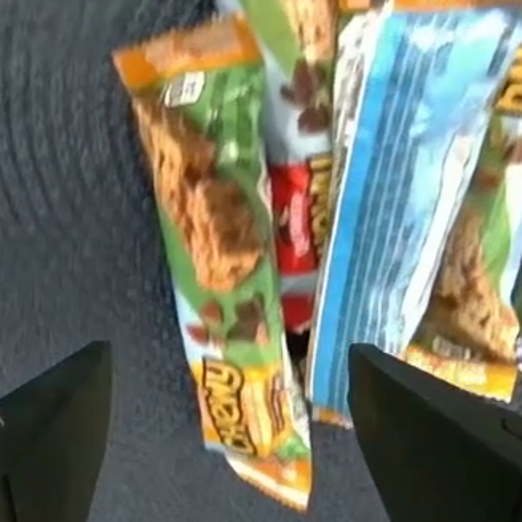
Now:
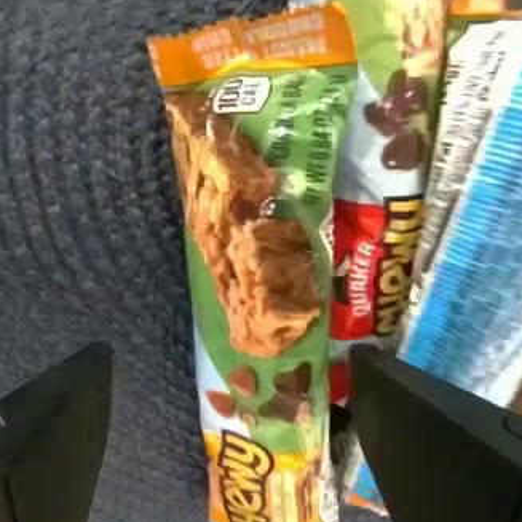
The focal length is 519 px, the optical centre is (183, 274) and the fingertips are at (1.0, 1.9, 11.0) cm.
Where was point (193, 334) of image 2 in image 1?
[171, 282]
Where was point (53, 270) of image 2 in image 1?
[58, 241]
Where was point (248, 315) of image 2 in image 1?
[208, 259]
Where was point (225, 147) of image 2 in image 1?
[176, 130]
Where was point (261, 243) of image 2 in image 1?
[209, 200]
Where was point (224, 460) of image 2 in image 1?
[206, 382]
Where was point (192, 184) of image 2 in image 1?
[156, 162]
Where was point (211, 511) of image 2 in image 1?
[204, 431]
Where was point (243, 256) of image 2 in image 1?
[198, 212]
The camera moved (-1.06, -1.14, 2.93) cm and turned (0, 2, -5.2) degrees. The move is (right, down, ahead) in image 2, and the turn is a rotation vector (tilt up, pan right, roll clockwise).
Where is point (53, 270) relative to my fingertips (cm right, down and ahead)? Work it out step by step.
In image 1: (58, 241)
Lens distortion: small
Without the rotation = (58, 241) rotated by (0, -2, 5.2) degrees = (42, 229)
Parallax in y = 229 − 270 = -41 px
Pixels from centre = 229 − 274 = -45 px
Depth = (focal length × move down − pixels from centre × move ahead) / parallax = (519 × (-1.14) − (-45) × 2.93) / (-41) = (-591.66 − (-131.85)) / (-41) = -459.81 / (-41) = 11.2 cm
Right of the camera = (x − centre x) × depth / focal length = (53 − 183) × 11.2 / 519 = -2.8 cm
Down from the camera = (y − centre y) × depth / focal length = (270 − 274) × 11.2 / 519 = -0.1 cm
Offset = (right, down, depth) − fingertips = (-2.8, -0.1, 11.2) − (1.0, 1.9, 11.0) = (-3.8, -2.0, 0.2) cm
Is that point where the fingertips would close? no
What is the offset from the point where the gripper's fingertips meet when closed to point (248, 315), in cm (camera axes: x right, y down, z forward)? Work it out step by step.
In image 1: (208, 259)
Lens distortion: small
Without the rotation = (208, 259) rotated by (0, -2, 5.2) degrees = (191, 261)
Parallax in x = 191 − 248 = -57 px
Pixels from centre = 191 − 183 = 8 px
Depth = (focal length × move right − pixels from centre × move ahead) / parallax = (519 × (-1.06) − 8 × 2.93) / (-57) = (-550.14 − 23.44) / (-57) = -573.58 / (-57) = 10.1 cm
Right of the camera = (x − centre x) × depth / focal length = (248 − 183) × 10.1 / 519 = 1.3 cm
Down from the camera = (y − centre y) × depth / focal length = (315 − 274) × 10.1 / 519 = 0.8 cm
Offset = (right, down, depth) − fingertips = (1.3, 0.8, 10.1) − (1.0, 1.9, 11.0) = (0.3, -1.1, -0.9) cm
Is that point where the fingertips would close? maybe
